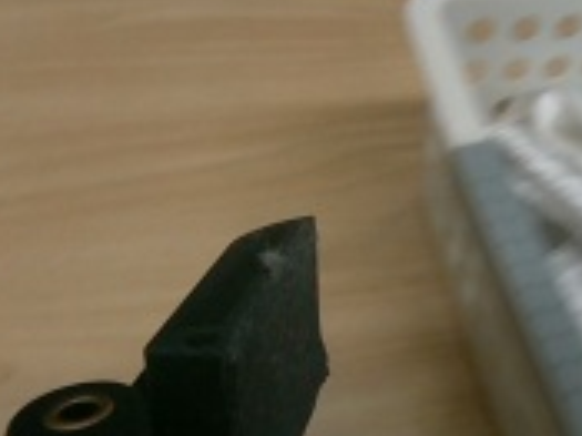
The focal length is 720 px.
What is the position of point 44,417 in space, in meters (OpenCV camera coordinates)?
(-0.022, 0.019, 0.072)

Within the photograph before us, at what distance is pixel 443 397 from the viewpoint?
8.39 inches

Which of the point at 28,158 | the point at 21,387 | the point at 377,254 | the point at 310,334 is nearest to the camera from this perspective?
the point at 310,334

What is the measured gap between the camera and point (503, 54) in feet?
0.78

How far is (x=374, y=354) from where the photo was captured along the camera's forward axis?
0.22 m

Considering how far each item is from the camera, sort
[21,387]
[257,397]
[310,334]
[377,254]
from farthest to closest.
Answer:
[377,254], [21,387], [310,334], [257,397]

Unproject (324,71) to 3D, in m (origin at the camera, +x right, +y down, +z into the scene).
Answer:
(0.015, -0.062, 0.312)

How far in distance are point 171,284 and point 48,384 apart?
0.04 m

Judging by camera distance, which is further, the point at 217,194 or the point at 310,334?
the point at 217,194

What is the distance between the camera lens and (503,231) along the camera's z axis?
0.16 meters

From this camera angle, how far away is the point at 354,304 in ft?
0.77

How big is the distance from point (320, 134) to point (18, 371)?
0.13 m

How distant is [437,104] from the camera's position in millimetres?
188

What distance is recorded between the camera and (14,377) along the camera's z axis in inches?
8.80

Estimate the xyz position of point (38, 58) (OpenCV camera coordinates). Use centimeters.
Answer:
(-9.6, -6.2, 31.5)

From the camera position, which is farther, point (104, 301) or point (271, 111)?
point (271, 111)

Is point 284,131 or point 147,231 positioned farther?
point 284,131

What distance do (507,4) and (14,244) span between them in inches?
6.90

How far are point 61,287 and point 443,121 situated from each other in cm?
13.2

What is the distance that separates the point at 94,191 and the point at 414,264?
0.11 m

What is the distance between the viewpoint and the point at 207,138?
28.6cm

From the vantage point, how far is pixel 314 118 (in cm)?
29.4

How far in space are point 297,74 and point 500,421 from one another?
0.17m
